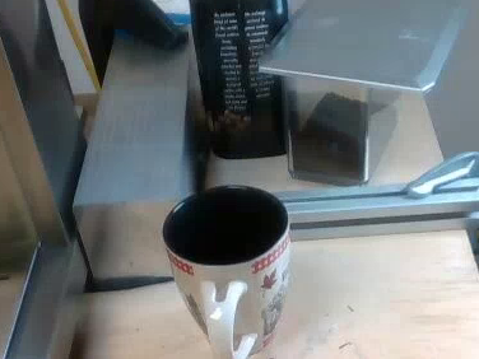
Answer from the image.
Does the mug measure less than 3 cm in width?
No
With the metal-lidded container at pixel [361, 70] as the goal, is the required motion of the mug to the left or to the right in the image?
Right
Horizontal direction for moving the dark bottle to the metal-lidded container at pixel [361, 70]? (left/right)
Right
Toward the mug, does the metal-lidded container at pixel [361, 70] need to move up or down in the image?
Down
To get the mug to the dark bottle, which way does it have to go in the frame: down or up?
Up
